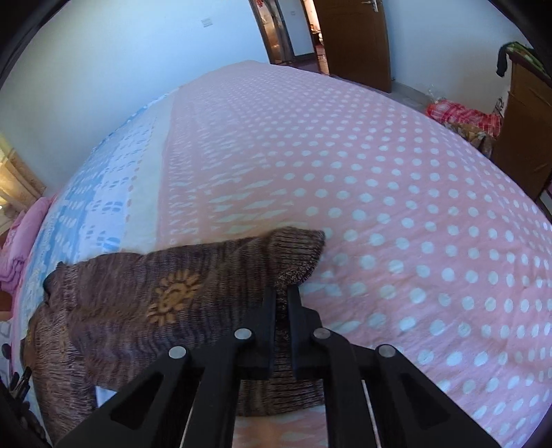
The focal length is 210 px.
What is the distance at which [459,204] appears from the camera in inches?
4.96

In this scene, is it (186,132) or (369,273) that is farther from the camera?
(186,132)

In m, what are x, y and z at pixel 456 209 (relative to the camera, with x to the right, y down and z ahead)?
(0.144, -0.022, 0.125)

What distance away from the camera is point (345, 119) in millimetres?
232

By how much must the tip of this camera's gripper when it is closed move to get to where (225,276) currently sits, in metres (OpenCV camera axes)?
(-0.037, -0.010, 0.010)

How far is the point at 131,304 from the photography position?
0.16 m

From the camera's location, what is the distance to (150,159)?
0.33m

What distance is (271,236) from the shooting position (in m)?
0.14

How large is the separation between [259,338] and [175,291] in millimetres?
113

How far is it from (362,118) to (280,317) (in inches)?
9.93

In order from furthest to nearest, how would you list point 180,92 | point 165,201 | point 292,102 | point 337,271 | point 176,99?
point 180,92 > point 176,99 > point 292,102 > point 165,201 > point 337,271

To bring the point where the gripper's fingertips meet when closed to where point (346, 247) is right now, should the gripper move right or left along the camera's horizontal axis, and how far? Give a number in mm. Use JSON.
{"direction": "right", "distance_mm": 46}

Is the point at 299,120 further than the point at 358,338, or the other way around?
the point at 299,120

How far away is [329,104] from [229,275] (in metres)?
0.28

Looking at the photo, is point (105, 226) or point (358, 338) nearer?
point (358, 338)

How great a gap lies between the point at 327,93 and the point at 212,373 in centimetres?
39.6

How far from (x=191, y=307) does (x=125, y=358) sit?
0.305ft

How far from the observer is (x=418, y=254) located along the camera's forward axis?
120 mm

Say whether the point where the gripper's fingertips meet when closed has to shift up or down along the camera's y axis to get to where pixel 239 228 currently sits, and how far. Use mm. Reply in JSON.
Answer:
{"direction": "up", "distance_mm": 43}

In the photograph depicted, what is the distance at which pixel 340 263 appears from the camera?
0.14 metres

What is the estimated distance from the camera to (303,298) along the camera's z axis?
0.13m

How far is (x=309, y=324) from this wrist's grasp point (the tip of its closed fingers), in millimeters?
50

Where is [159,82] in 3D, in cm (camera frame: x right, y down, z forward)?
(-109.2, -141.6, 132.9)

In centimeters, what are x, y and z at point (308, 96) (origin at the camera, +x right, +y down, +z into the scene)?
(5.1, -24.1, 30.4)

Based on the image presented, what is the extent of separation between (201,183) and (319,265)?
17.3 cm

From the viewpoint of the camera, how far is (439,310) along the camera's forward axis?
0.10 metres

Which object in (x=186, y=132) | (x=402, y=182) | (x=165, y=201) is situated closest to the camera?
(x=402, y=182)
